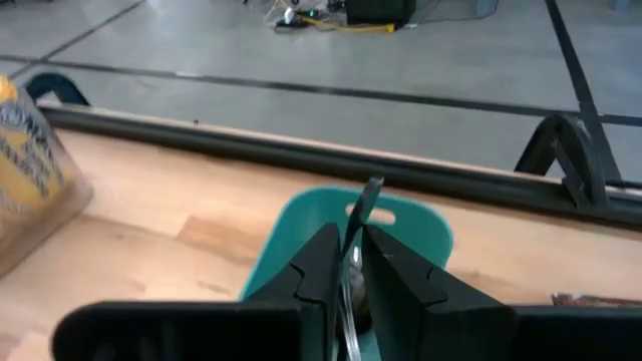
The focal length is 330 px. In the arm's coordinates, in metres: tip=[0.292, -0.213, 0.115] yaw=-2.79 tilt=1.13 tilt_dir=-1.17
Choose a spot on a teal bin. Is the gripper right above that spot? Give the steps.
Teal bin: pixel (411, 230)
Going straight down, the gripper lands at: (360, 350)
Gap right in the picture ≈ 0.039 m
Gap up in the picture ≈ 0.061 m
Picture right, in the arm's axes = (cos(yaw), sin(yaw)) = (cos(-2.79), sin(-2.79)) = (-0.939, -0.344)
Picture up, in the arm's axes = (-sin(yaw), cos(yaw)) = (0.344, -0.939)
Move = gap right · picture right + gap up · picture up = 0.039 · (-0.939, -0.344) + 0.061 · (0.344, -0.939) = (-0.016, -0.071) m
Target = tip + move = (0.292, -0.213) + (-0.016, -0.071) = (0.276, -0.284) m
Length of the move = √((-0.016)² + (-0.071)²) = 0.073 m
Lined up (within 0.02 m)? 0.073 ≥ 0.02, so no
